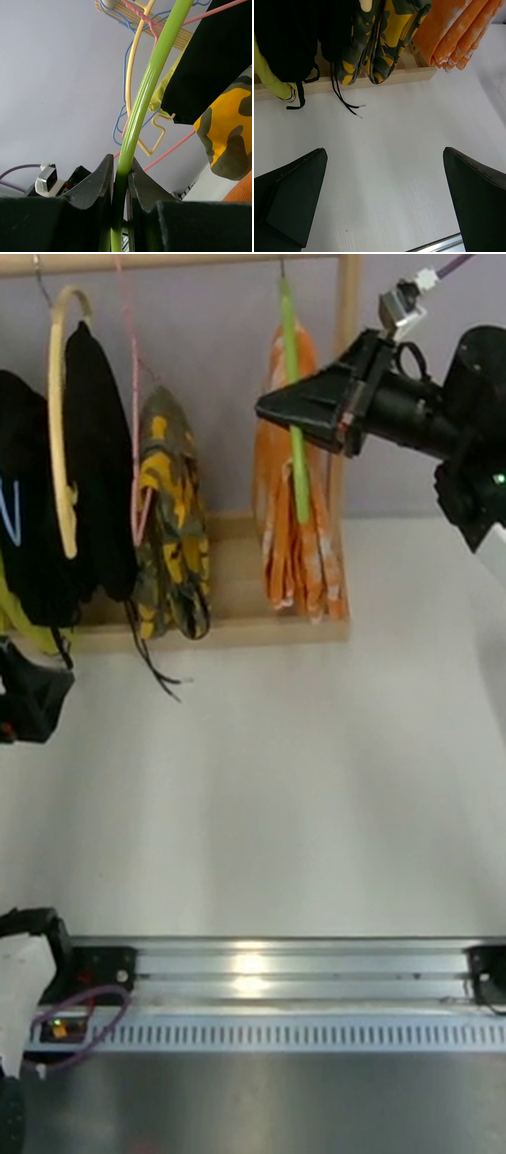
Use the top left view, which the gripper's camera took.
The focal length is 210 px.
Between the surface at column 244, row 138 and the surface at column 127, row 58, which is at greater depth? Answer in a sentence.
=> Between the surface at column 244, row 138 and the surface at column 127, row 58, the object deeper in the scene is the surface at column 127, row 58.
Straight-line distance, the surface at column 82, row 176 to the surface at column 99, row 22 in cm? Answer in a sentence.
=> Measured point to point, the surface at column 82, row 176 and the surface at column 99, row 22 are 44.5 centimeters apart.
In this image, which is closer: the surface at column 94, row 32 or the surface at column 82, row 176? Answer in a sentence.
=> Between the surface at column 94, row 32 and the surface at column 82, row 176, the one more in the foreground is the surface at column 82, row 176.
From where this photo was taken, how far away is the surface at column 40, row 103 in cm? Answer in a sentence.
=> From the viewpoint of this photo, the surface at column 40, row 103 is 70.2 centimeters away.
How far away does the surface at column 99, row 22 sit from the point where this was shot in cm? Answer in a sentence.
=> The depth of the surface at column 99, row 22 is 61.0 centimeters.
